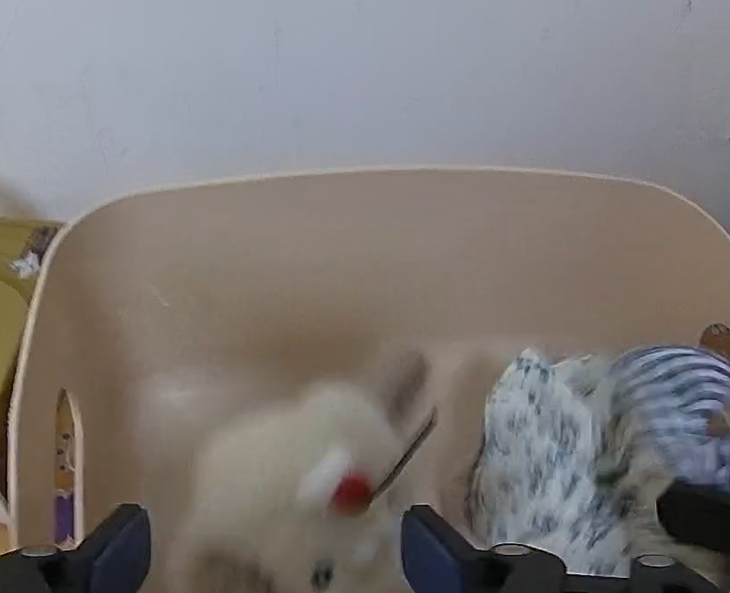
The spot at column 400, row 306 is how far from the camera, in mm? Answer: roughly 280 millimeters
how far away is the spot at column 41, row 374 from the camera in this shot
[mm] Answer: roughly 168 millimeters
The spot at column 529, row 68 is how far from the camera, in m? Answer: roughly 0.322 meters
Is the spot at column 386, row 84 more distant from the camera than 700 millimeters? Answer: no
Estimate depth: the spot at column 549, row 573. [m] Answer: roughly 0.091 meters
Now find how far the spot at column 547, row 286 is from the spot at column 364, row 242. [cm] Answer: roughly 9.2 centimeters
